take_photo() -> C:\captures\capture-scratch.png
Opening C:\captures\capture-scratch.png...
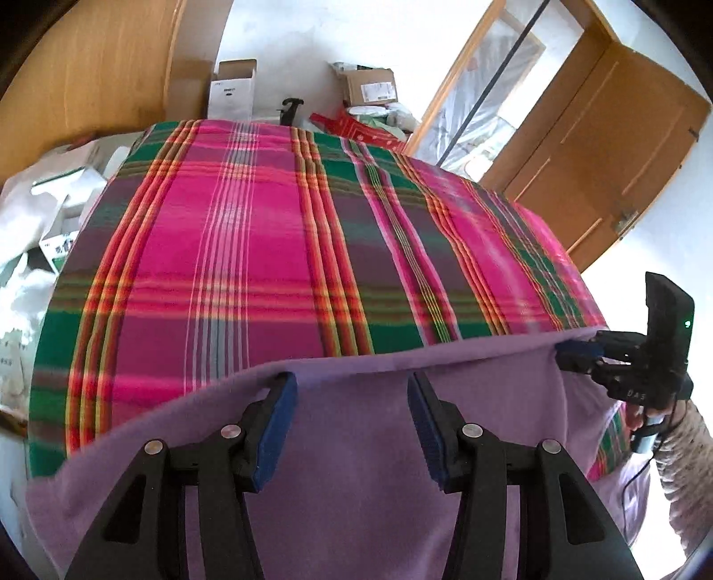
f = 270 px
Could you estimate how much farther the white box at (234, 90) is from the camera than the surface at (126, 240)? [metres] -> around 0.549 m
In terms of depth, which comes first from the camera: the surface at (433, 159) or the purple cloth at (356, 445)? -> the purple cloth at (356, 445)
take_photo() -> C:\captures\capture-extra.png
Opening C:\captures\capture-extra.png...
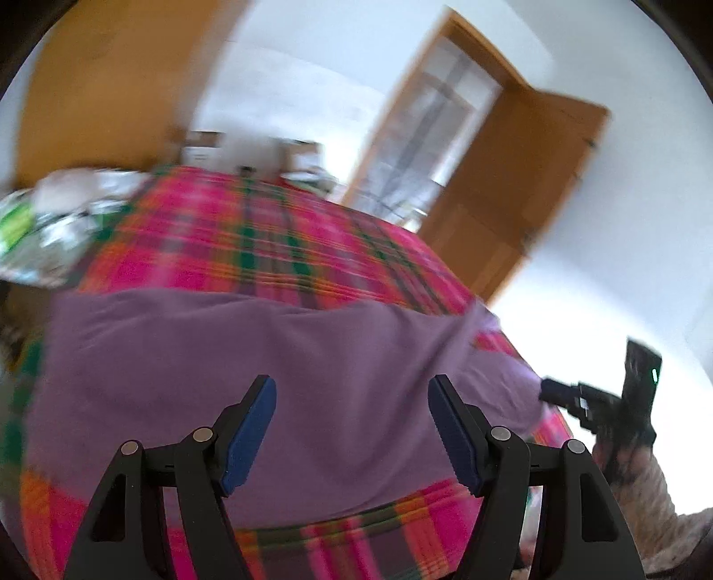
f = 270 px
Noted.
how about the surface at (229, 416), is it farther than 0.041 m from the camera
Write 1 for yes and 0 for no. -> 1
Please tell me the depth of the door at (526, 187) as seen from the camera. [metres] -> around 1.331 m
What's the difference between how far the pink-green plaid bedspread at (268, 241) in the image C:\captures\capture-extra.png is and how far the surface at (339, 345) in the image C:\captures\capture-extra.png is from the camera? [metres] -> around 0.173 m
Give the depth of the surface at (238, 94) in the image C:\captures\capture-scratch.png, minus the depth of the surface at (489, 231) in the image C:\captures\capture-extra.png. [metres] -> -0.837 m
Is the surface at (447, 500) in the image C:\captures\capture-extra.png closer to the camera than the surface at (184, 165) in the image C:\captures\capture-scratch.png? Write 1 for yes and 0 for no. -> 1
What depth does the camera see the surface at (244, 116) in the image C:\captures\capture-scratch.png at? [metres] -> around 0.813 m
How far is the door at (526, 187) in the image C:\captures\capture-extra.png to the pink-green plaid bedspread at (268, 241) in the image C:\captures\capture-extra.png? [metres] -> around 1.629 m
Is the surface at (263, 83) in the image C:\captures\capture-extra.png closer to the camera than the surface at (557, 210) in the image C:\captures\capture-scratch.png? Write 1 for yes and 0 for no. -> 1
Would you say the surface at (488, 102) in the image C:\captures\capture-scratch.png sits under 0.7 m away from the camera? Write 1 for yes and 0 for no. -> 0
